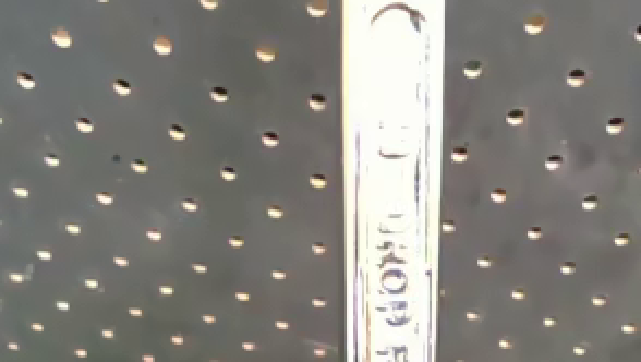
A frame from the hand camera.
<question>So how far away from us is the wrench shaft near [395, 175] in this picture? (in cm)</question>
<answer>It's 7.7 centimetres away.</answer>
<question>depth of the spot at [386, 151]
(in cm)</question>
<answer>Close to 7.7 centimetres.</answer>
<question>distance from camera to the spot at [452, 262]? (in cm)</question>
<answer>Looks like 22.0 centimetres.</answer>
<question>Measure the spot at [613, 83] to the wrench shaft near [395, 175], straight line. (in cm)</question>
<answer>My estimate is 12.0 centimetres.</answer>
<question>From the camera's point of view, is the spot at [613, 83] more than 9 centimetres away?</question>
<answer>yes</answer>
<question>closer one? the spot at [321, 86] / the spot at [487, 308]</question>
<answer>The spot at [321, 86] is closer.</answer>
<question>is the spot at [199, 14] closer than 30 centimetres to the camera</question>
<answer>yes</answer>
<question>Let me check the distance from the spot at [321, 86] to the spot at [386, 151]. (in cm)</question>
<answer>About 11.2 centimetres.</answer>
